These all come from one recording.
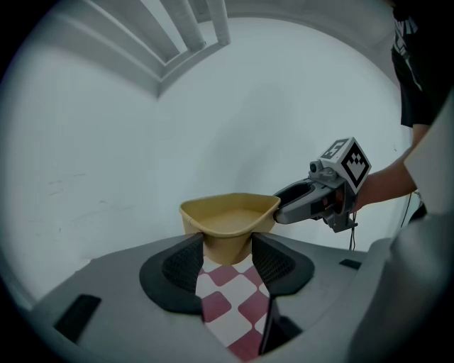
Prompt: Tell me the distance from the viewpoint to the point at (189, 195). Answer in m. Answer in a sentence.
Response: The estimated depth of the point at (189, 195) from the camera is 0.684 m.

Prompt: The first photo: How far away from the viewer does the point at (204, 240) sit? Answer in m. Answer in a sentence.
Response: The estimated depth of the point at (204, 240) from the camera is 0.095 m.

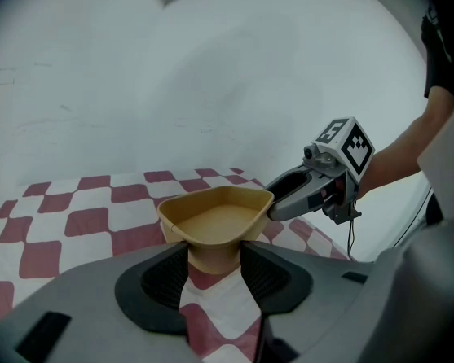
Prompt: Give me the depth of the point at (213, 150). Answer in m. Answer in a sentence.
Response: From the viewpoint of this photo, the point at (213, 150) is 0.598 m away.

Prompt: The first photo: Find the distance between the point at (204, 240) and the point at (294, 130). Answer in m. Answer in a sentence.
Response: The direct distance between the point at (204, 240) and the point at (294, 130) works out to 0.688 m.

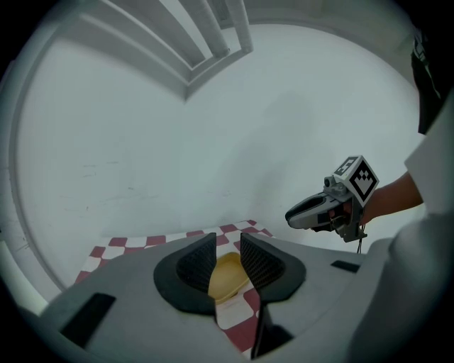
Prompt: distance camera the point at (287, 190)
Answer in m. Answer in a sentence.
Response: Relative to the camera, the point at (287, 190) sits at a depth of 0.598 m.

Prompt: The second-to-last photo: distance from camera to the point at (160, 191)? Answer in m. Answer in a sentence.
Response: By my estimate, the point at (160, 191) is 0.280 m from the camera.

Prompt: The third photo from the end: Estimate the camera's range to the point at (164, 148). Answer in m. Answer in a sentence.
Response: Along the camera's viewing axis, the point at (164, 148) is 0.654 m out.

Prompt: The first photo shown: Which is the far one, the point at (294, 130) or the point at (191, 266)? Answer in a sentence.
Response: Of the point at (294, 130) and the point at (191, 266), the one farther from the camera is the point at (294, 130).

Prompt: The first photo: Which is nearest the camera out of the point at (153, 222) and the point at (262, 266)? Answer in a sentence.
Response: Comparing the point at (153, 222) with the point at (262, 266), the nearer to the camera is the point at (262, 266).

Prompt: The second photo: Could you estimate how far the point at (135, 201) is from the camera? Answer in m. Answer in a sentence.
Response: From where the picture was taken, the point at (135, 201) is about 0.219 m away.

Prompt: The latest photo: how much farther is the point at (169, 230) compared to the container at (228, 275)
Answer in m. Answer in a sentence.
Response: The front-to-back separation from the container at (228, 275) back to the point at (169, 230) is 0.480 m.

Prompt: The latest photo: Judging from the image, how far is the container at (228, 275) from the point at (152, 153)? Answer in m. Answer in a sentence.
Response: The distance separating the container at (228, 275) and the point at (152, 153) is roughly 0.721 m.

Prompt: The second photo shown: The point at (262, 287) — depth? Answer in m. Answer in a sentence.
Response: The distance between the lens and the point at (262, 287) is 0.067 m.

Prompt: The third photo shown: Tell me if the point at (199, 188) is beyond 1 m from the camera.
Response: no

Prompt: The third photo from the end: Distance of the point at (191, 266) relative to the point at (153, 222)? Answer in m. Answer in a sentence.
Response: The point at (153, 222) and the point at (191, 266) sit about 0.822 m from each other.

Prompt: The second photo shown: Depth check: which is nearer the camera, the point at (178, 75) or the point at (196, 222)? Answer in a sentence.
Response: Between the point at (178, 75) and the point at (196, 222), the one that comes first in depth is the point at (196, 222).

